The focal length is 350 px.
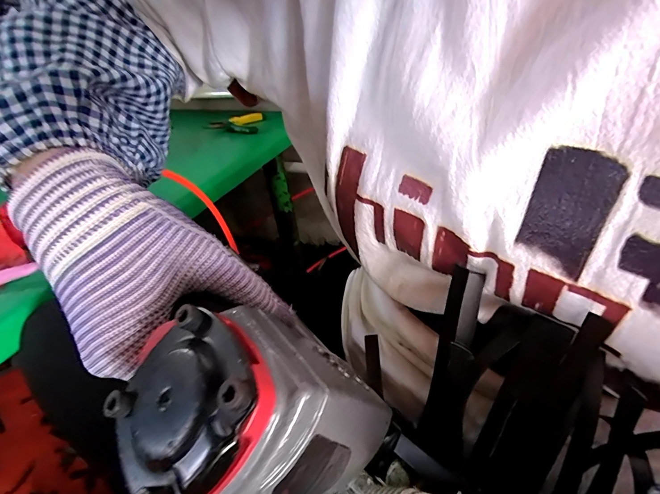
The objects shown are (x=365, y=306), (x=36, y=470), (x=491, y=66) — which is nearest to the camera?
(x=491, y=66)

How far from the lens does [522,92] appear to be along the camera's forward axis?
0.140 meters

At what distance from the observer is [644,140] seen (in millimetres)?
123

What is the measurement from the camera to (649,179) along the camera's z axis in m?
0.123

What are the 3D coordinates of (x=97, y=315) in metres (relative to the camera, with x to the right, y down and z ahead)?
(-0.094, 0.028, 0.144)

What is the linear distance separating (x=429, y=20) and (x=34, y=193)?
189 millimetres

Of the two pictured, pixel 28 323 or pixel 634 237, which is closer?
pixel 634 237

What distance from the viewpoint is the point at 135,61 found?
0.728ft

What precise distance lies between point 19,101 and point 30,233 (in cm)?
6.0

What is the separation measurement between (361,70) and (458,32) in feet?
0.180

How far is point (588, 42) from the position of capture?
0.390 ft

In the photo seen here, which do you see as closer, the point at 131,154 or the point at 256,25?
the point at 131,154

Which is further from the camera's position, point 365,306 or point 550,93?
point 365,306

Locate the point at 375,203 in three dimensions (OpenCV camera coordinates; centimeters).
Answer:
(2.6, -2.4, 20.1)

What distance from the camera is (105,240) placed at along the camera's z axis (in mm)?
148

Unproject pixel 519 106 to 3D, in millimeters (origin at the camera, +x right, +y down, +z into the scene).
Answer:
(74, -55, 138)

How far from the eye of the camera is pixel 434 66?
0.525 feet

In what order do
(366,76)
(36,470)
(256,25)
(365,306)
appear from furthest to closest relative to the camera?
(36,470), (365,306), (256,25), (366,76)

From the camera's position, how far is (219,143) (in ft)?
2.584

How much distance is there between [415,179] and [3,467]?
1030 millimetres

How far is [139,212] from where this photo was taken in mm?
158

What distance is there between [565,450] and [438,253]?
0.385ft

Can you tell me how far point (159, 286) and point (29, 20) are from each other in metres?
0.171
